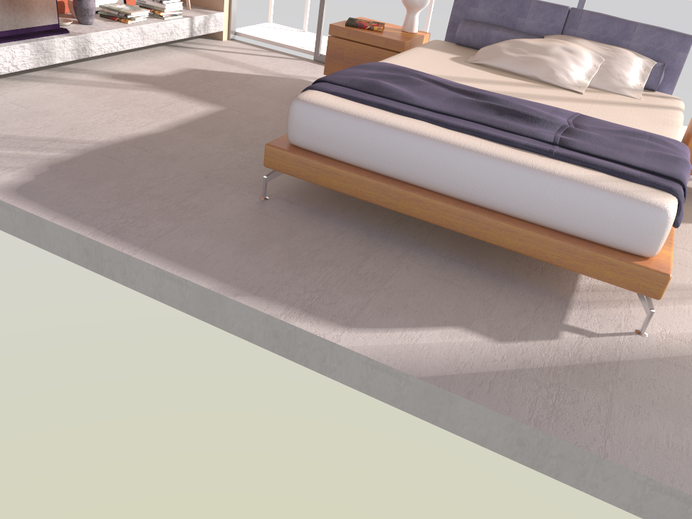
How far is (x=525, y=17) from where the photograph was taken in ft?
15.1

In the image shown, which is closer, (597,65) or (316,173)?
(316,173)

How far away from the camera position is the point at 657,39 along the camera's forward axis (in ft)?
14.1

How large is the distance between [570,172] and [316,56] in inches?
151

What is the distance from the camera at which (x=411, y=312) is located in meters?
2.64

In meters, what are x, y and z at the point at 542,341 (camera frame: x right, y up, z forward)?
(0.80, -0.34, 2.59)

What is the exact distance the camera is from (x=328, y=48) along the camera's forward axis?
4.87 m

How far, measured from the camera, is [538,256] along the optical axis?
110 inches

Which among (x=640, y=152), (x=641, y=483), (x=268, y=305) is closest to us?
(x=641, y=483)

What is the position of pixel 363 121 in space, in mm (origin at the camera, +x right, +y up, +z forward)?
(82, 651, 2973)

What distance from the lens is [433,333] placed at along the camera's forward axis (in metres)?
2.54

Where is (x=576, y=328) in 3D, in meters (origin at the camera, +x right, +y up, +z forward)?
(0.99, -0.30, 2.71)

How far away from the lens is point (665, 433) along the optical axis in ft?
7.29

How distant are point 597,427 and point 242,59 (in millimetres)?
4630

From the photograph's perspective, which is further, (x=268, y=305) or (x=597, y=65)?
(x=597, y=65)

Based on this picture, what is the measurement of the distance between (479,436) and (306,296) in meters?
0.88

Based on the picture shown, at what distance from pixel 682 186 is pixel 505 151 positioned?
2.63 feet

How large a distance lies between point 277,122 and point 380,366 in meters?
2.54

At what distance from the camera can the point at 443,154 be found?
2.85 metres

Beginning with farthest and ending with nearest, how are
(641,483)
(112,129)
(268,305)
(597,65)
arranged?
(597,65) → (112,129) → (268,305) → (641,483)

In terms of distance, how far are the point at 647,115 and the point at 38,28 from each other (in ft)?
13.4

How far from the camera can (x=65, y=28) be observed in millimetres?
4747

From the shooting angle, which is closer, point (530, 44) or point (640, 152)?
point (640, 152)
